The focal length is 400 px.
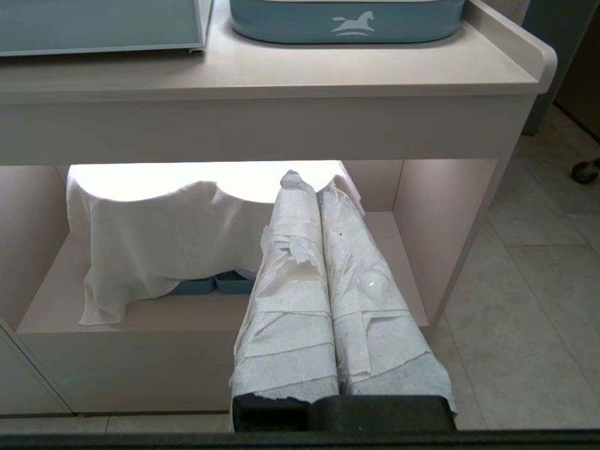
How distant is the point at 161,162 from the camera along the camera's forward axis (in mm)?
526

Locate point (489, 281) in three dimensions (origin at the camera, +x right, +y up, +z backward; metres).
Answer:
(0.649, -0.194, -1.419)

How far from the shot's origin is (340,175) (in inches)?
30.66

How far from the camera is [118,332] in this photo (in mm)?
797

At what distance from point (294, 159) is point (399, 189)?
1.807 feet

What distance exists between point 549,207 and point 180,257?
1.570m

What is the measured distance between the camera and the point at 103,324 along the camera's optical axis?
80.4 centimetres

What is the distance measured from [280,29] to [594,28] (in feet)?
7.449

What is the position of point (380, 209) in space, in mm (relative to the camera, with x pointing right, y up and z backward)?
(214, 41, -1097)

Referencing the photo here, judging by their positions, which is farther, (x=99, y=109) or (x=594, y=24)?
(x=594, y=24)

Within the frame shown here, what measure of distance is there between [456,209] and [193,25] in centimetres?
49.4

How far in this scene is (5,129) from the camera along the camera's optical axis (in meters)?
0.480

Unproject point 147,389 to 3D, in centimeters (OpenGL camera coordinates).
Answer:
(-36.7, -39.4, -95.9)

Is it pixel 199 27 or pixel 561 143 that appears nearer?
pixel 199 27

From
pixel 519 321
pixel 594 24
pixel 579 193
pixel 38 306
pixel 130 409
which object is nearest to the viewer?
pixel 38 306

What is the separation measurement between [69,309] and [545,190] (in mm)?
1839

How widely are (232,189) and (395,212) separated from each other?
1.629 feet

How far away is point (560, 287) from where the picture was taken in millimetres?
1424

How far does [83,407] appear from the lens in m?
1.012

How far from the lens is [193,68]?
1.626 feet

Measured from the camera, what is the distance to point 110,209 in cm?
71.8

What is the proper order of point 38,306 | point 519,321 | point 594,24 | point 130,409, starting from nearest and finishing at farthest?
point 38,306 < point 130,409 < point 519,321 < point 594,24

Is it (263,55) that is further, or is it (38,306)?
(38,306)
